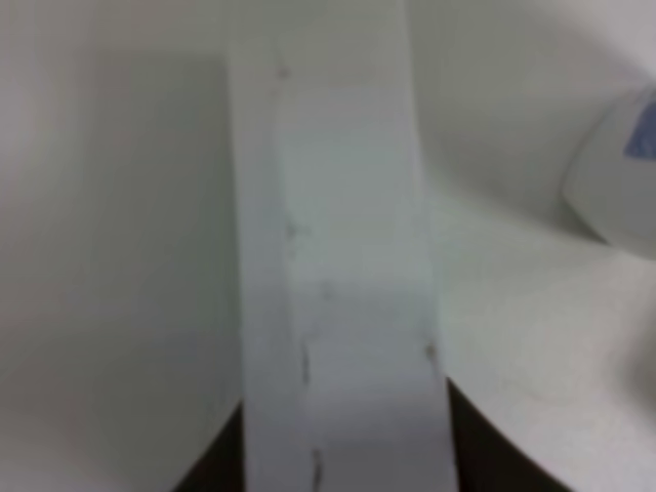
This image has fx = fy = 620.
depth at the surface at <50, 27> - 19.5 cm.
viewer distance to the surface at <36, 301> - 18.8 cm.
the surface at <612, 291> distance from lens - 20.2 cm.
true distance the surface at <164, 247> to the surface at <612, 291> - 14.3 cm.
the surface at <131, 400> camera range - 18.8 cm.
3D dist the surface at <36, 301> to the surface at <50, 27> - 8.5 cm.
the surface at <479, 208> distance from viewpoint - 20.0 cm.
